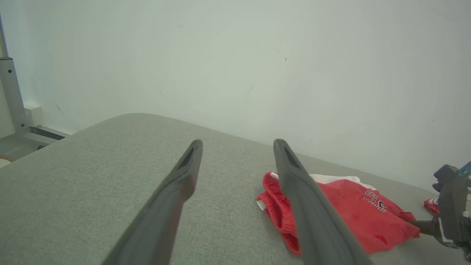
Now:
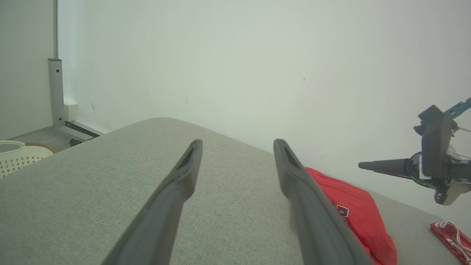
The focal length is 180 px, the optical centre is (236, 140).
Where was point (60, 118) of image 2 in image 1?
[23, 124]
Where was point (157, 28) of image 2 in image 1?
[115, 11]
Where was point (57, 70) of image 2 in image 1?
[9, 71]
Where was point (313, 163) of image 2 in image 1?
[301, 147]
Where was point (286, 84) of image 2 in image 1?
[267, 64]
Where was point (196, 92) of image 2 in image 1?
[169, 81]
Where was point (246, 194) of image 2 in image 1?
[227, 194]
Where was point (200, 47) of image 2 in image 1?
[167, 29]
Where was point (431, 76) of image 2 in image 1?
[417, 45]
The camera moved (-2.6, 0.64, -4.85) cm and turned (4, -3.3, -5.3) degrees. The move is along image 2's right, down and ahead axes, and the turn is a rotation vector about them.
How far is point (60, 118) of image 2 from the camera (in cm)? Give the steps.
In image 1: (23, 124)
Lens distortion: too large to triangulate
Depth by eye ≈ 82.8 cm
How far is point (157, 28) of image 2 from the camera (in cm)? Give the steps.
In image 1: (115, 11)
Lens distortion: too large to triangulate
Depth by eye ≈ 68.9 cm
